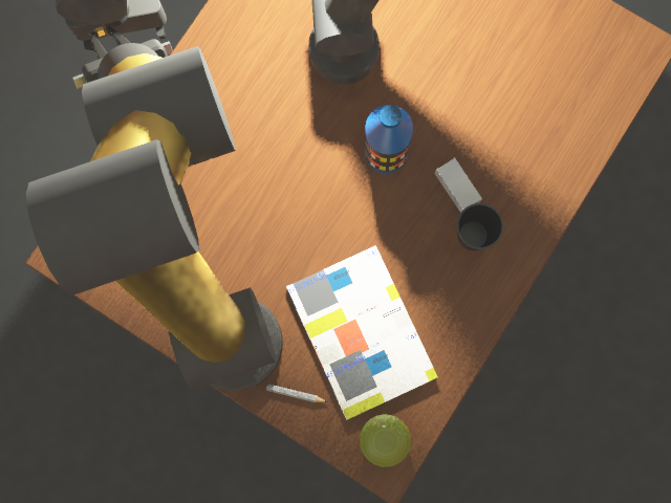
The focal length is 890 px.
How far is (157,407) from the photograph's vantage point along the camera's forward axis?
2120 mm

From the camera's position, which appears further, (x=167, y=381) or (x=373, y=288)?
(x=167, y=381)

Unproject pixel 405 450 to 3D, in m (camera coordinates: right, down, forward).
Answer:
(0.101, 0.287, 1.285)

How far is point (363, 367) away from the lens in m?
1.345

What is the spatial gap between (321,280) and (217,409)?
858 mm

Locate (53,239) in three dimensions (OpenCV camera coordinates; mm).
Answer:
(-237, -10, 753)

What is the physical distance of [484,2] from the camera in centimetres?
144.2

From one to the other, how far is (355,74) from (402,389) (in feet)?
1.616

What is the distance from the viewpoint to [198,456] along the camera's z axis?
210.0cm

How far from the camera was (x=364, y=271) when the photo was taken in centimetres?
136.6

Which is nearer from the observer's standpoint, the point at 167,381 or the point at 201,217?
the point at 201,217

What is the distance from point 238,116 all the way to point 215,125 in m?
0.587

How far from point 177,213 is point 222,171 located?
25.77 inches

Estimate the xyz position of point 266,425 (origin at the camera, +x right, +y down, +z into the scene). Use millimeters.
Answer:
(-162, 412, 2106)

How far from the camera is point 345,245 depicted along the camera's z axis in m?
1.389

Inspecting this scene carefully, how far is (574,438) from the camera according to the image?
6.830ft

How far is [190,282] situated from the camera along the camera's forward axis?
36.30 inches

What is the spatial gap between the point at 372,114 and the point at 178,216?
22.03 inches

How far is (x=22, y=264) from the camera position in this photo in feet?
7.150

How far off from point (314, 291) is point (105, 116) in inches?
23.20
